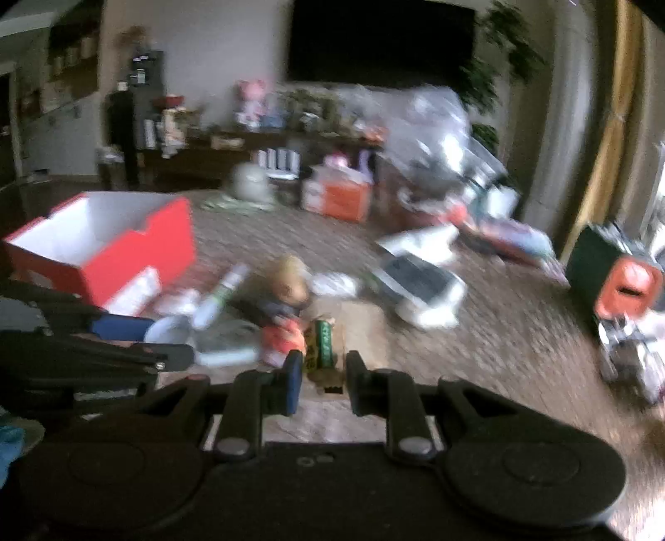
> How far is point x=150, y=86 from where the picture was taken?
1.92 meters
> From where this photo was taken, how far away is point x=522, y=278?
0.50 meters
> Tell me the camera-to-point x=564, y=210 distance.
1.28 meters
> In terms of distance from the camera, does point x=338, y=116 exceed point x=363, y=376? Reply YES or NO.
YES
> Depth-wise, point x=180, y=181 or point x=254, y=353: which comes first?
point x=254, y=353
